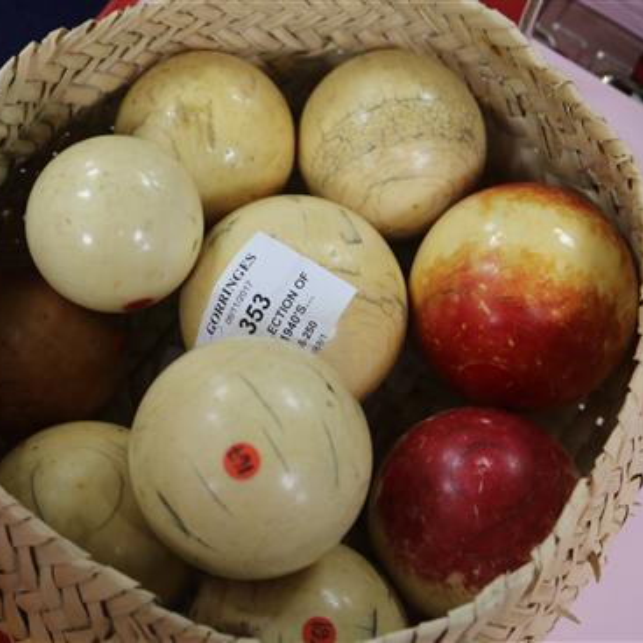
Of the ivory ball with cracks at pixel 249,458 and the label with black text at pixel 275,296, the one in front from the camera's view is the ivory ball with cracks.
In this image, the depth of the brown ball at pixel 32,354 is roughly 14.7 in.
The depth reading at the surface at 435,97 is 15.6 in.
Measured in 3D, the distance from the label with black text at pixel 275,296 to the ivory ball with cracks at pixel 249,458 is 2.4 in.
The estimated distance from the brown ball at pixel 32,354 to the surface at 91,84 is 3.0 in.
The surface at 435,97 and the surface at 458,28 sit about 0.9 in from each other.
